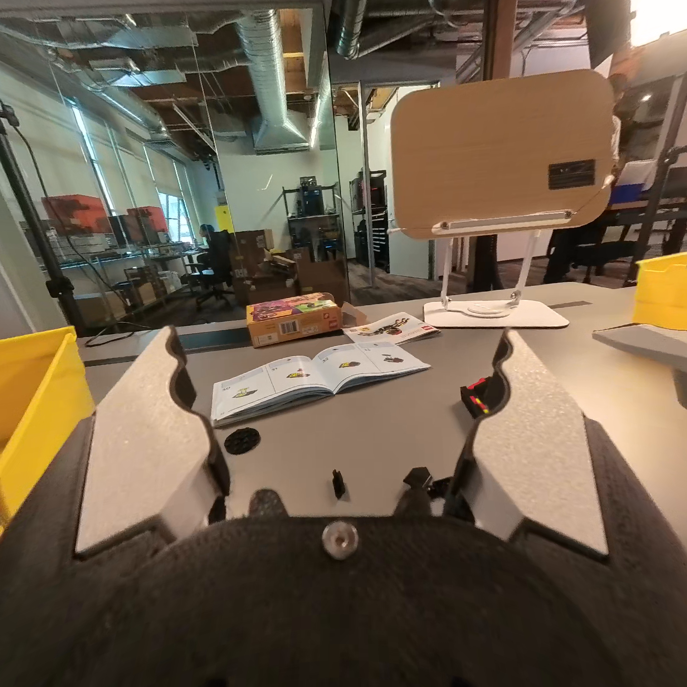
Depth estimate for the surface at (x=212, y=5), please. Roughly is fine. Its depth is about 2.04 meters.
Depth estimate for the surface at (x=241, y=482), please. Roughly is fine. Its depth is about 0.23 meters.
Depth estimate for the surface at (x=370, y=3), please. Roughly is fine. Its depth is about 2.55 meters.
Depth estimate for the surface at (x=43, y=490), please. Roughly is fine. Its depth is about 0.06 meters.
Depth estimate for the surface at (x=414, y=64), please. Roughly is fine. Its depth is about 3.32 meters.
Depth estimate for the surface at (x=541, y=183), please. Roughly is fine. Its depth is about 0.47 meters.
